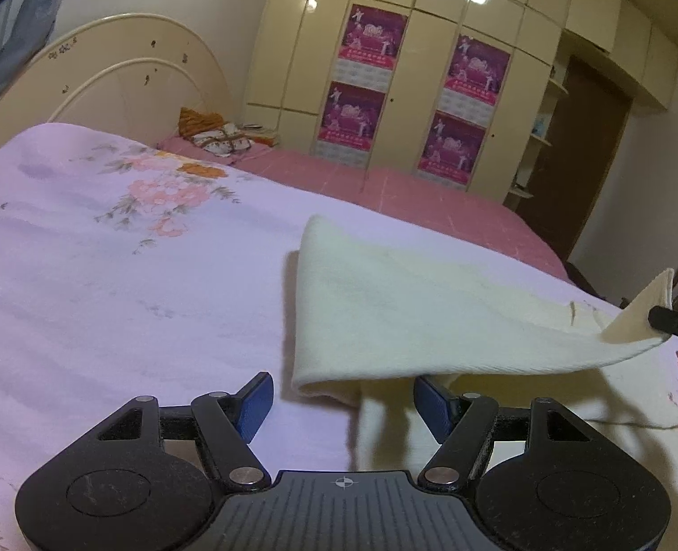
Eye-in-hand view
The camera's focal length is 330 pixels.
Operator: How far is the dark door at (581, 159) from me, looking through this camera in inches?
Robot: 93.3 in
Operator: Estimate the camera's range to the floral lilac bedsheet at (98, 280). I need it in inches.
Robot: 7.0 in
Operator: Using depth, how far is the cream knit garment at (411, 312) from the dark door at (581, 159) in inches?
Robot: 129.5 in
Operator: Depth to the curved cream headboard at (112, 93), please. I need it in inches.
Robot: 33.9 in
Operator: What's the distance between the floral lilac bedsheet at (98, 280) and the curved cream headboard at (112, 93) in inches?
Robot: 45.2 in
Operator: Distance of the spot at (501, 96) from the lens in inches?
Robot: 75.1 in
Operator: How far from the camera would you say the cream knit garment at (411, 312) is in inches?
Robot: 6.9 in
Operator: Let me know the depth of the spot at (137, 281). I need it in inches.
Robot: 7.5 in
